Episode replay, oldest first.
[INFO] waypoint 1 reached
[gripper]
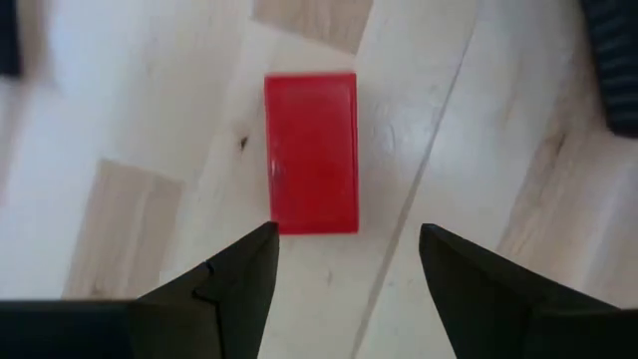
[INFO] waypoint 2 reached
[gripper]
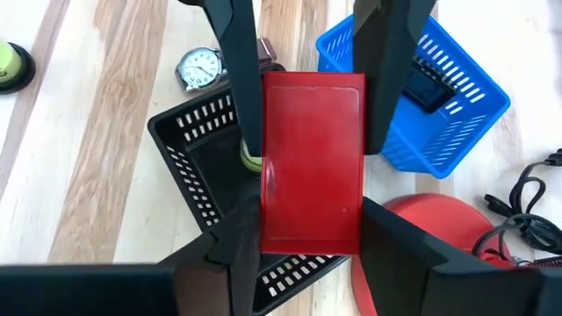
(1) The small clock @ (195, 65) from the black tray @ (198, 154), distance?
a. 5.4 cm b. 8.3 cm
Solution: b
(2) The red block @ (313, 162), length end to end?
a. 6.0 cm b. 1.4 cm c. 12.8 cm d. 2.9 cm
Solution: a
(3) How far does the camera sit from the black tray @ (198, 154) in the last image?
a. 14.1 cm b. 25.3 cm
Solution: b
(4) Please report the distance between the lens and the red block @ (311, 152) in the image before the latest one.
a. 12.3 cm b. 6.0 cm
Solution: a
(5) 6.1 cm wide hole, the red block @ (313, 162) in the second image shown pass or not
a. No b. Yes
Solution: b
